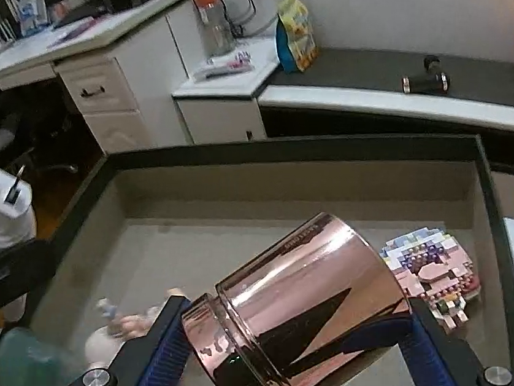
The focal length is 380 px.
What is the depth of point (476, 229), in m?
0.214
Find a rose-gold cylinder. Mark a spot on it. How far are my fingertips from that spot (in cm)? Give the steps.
Where the fingertips would meet: at (297, 312), depth: about 12.9 cm
Rose-gold cylinder: at (275, 328), depth: about 8.6 cm
Ahead = object depth - fingertip depth = 8.6 - 12.9 = -4.3 cm
Right of the fingertips: about -0.5 cm
Down from the fingertips: about -0.8 cm
Total distance = sqrt(ahead^2 + right^2 + down^2) = sqrt((-4.3)^2 + (-0.5)^2 + (-0.8)^2) = 4.4 cm
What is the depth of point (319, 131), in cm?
102.4
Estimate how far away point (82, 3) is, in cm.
133.1
